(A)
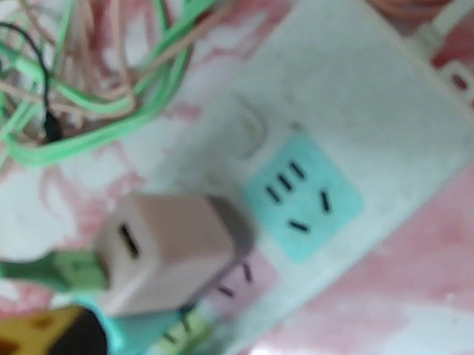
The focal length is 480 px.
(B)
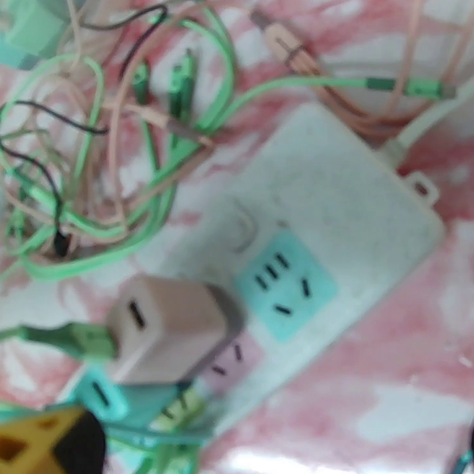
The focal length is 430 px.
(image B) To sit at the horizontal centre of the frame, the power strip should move left.
